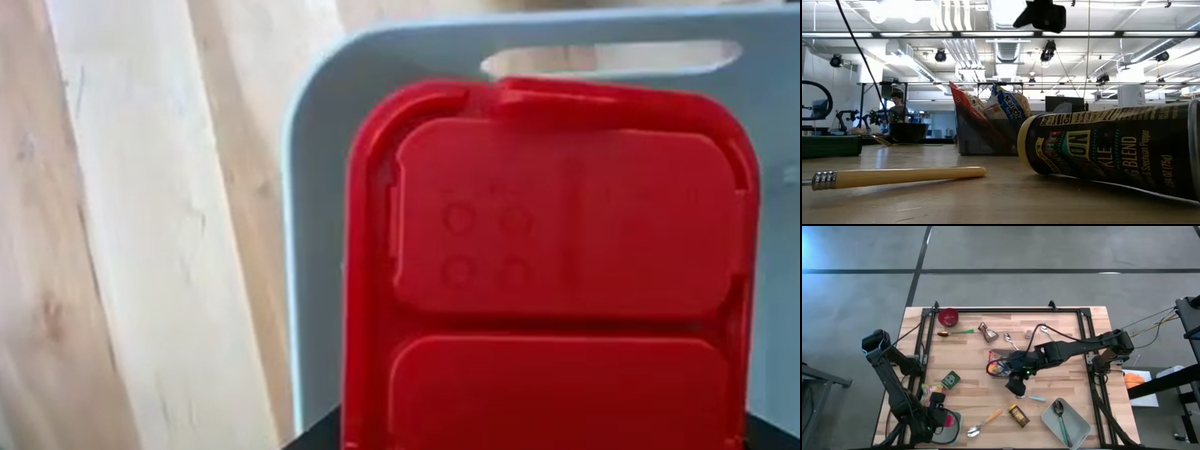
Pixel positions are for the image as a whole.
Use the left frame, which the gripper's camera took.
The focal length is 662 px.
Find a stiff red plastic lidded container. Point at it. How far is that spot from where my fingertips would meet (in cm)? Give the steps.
Where the fingertips would meet: at (522, 414), depth ≈ 11.0 cm
Stiff red plastic lidded container: at (548, 363), depth ≈ 7.1 cm
Forward = object depth − fingertip depth = 7.1 − 11.0 = -3.9 cm
Right of the fingertips ≈ -0.1 cm
Down from the fingertips ≈ -1.2 cm
Straight-line distance = √(forward² + right² + down²) = √((-3.9)² + (-0.1)² + (-1.2)²) = 4.1 cm
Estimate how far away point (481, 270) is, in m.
0.070
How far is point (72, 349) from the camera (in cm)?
20.8
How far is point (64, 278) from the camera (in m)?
0.208
